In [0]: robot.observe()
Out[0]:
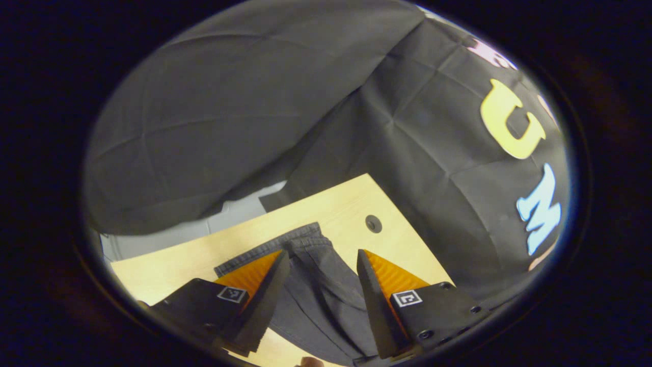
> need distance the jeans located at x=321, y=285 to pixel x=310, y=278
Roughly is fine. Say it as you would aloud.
Three centimetres
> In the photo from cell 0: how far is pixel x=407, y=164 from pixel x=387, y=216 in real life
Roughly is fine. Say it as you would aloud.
Thirty-eight centimetres
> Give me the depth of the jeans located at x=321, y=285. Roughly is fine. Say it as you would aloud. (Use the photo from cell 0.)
Twenty-eight centimetres
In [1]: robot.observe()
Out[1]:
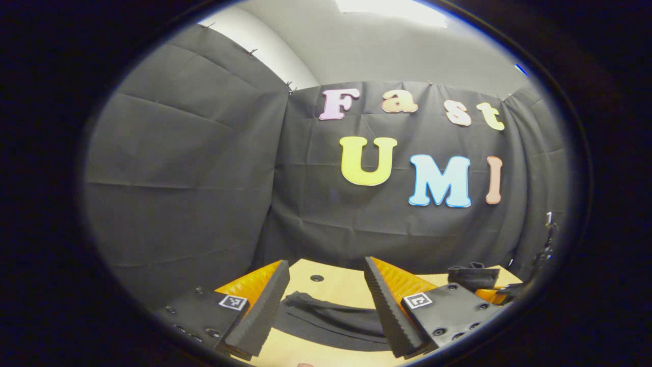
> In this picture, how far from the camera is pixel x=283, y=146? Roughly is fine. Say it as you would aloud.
One hundred forty-six centimetres
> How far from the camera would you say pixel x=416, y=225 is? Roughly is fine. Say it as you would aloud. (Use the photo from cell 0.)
Seventy-four centimetres
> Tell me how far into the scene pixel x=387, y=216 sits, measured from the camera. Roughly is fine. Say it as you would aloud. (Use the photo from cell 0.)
Fifty-five centimetres
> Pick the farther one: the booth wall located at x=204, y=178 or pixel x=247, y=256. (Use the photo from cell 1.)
Pixel x=247, y=256
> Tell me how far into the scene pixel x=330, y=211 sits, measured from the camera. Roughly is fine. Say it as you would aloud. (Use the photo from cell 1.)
One hundred fourteen centimetres
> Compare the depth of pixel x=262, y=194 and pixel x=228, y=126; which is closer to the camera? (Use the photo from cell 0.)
Pixel x=228, y=126
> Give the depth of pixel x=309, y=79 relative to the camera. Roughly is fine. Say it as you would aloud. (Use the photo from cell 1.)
Two hundred sixty-five centimetres
